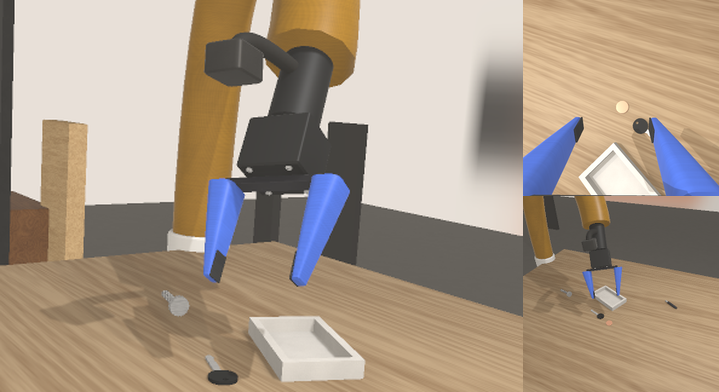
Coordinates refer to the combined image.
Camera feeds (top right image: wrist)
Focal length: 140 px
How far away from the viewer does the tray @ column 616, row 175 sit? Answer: 0.202 m
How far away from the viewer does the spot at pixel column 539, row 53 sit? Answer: 0.278 m
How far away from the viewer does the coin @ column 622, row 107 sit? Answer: 0.223 m
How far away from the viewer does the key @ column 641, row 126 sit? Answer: 0.211 m
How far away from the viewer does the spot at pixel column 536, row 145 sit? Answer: 0.238 m
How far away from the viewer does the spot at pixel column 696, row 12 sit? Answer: 0.238 m
